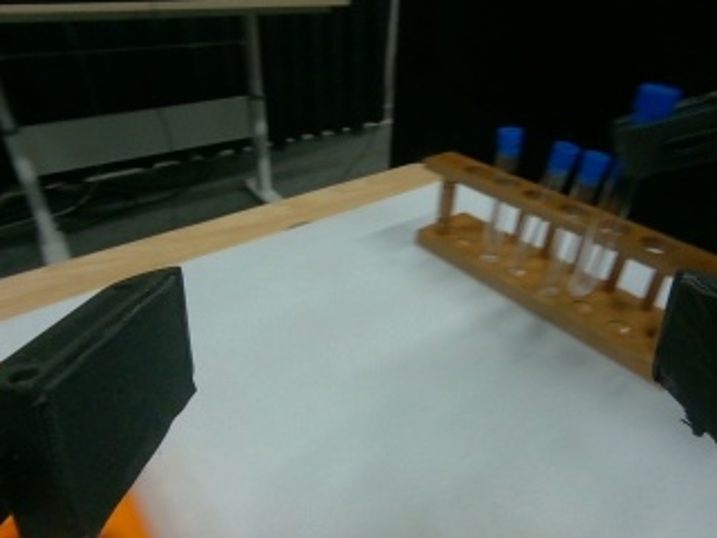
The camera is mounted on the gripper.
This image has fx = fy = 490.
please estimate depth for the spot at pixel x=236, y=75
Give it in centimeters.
Maybe 208.0 centimeters.

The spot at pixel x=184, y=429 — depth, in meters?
I'd say 0.284 meters.

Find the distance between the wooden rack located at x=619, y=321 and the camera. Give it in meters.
0.349 meters, roughly.

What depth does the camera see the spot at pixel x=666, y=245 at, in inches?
The depth is 11.8 inches.

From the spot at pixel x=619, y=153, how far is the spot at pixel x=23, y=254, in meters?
Looks like 1.818 meters.

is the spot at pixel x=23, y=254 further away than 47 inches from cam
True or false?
True.

